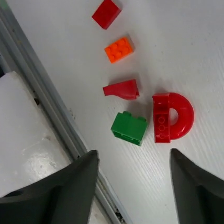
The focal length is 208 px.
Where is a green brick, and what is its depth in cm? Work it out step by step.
Position in the image: (128, 128)
Endpoints: (113, 121), (144, 133)
Span in the image = sqrt((144 - 113)**2 + (133 - 121)**2) = 33 px
Actual span ~ 3.2 cm
Distance = focal length * actual span / span in the image = 208 * 3.2 / 33 = 20.2 cm
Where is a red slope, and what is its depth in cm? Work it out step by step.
Position in the image: (122, 90)
Endpoints: (105, 96), (138, 88)
Span in the image = sqrt((138 - 105)**2 + (96 - 88)**2) = 34 px
Actual span ~ 3.4 cm
Distance = focal length * actual span / span in the image = 208 * 3.4 / 34 = 20.8 cm
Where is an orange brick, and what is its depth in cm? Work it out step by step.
Position in the image: (118, 50)
Endpoints: (107, 56), (130, 42)
Span in the image = sqrt((130 - 107)**2 + (56 - 42)**2) = 27 px
Actual span ~ 2.6 cm
Distance = focal length * actual span / span in the image = 208 * 2.6 / 27 = 20.0 cm
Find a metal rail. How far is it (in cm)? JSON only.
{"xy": [50, 110], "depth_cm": 24.4}
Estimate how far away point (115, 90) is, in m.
0.206
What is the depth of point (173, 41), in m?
0.197
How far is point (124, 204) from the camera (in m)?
0.265
